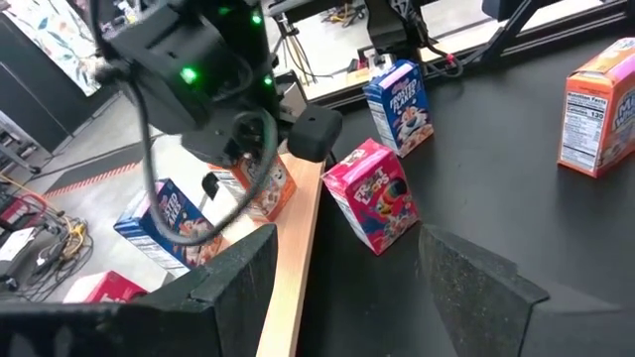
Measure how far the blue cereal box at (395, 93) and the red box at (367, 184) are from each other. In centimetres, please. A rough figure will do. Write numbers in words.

Seventeen centimetres.

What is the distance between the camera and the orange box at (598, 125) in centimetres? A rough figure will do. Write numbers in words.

Thirty-one centimetres.

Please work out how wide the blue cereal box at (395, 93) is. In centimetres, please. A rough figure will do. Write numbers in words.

Eight centimetres.

